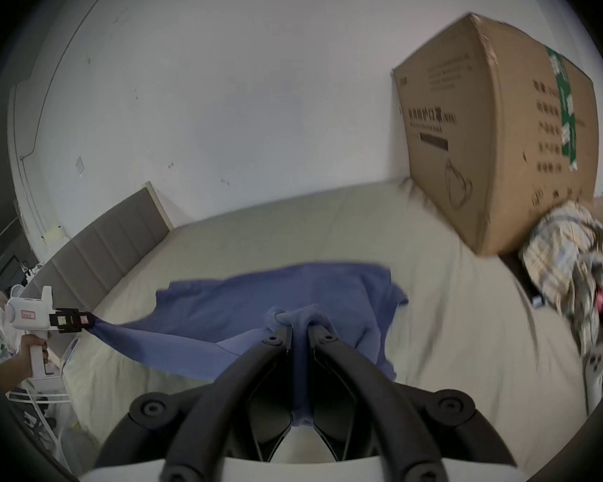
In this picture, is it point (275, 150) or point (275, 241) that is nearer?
point (275, 241)

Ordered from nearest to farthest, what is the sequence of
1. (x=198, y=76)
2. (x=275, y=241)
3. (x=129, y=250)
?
(x=275, y=241) → (x=198, y=76) → (x=129, y=250)

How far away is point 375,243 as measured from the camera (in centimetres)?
48.4

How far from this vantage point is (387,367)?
23.1cm

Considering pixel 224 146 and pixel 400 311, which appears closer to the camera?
pixel 400 311

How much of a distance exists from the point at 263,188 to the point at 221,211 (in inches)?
12.24

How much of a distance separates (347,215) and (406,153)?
1.569 ft

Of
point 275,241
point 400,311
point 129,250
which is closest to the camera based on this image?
point 400,311

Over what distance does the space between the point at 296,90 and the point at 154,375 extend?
107.7cm

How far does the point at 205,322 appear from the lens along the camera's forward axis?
37.8cm

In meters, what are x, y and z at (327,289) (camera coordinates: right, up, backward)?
(0.048, -0.091, -0.369)

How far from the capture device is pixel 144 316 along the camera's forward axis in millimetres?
464

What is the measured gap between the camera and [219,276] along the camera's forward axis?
0.550 meters

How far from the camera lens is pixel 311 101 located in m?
0.734

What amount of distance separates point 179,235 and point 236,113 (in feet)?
2.438

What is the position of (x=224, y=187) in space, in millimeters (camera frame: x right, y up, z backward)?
(-423, 296, -1033)

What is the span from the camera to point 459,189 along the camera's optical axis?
375 millimetres

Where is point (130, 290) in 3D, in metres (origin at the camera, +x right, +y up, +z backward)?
(-0.735, -0.214, -0.639)

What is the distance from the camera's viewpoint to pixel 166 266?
0.720 m

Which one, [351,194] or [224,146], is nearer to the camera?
[351,194]

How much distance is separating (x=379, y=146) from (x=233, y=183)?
75.4 cm

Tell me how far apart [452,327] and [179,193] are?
139.3 centimetres

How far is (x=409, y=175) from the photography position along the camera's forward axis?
2.702ft
